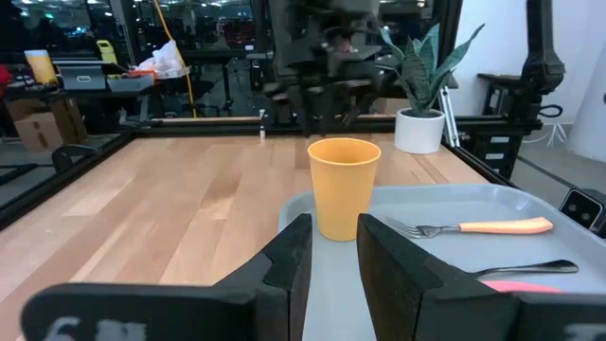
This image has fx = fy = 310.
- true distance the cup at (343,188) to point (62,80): 217 centimeters
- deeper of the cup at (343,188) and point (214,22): point (214,22)
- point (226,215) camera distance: 44 centimeters
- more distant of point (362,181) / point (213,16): point (213,16)
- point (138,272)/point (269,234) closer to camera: point (138,272)
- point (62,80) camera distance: 180 centimeters
